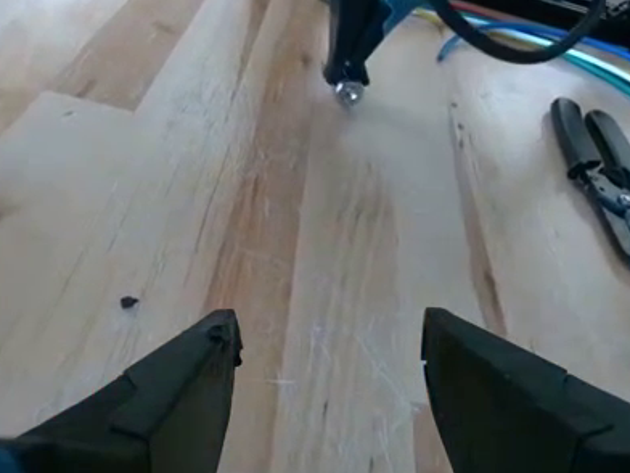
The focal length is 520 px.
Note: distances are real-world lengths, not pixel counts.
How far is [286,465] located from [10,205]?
13.6 cm

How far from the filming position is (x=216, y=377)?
0.084 meters

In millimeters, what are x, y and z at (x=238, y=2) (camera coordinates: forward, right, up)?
(378, -56, 171)

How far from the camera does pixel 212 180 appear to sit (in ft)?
0.741

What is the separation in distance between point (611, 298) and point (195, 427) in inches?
8.81

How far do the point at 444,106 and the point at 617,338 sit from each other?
175 millimetres

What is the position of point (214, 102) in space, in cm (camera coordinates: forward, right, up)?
(27.3, -5.3, 7.1)

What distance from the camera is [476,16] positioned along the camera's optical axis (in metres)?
0.457

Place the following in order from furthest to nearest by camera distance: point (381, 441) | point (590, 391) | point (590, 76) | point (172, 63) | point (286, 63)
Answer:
point (590, 76)
point (286, 63)
point (172, 63)
point (381, 441)
point (590, 391)

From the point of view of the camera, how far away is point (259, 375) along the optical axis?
0.536 feet

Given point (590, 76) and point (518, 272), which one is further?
point (590, 76)

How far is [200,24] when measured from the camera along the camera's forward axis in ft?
1.095

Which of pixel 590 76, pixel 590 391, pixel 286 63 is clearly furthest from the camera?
pixel 590 76

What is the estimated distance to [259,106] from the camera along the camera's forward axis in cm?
28.0

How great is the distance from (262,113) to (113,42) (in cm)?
9.9

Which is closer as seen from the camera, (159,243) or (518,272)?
(159,243)

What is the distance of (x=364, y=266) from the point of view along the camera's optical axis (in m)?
0.212

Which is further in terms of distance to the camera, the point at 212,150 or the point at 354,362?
the point at 212,150

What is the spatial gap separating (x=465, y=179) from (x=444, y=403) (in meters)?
0.203

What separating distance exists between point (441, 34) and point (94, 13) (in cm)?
26.7

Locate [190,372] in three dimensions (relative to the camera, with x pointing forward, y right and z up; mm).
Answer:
(73, -18, -19)

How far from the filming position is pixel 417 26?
0.432 m

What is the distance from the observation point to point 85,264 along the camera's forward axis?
176mm
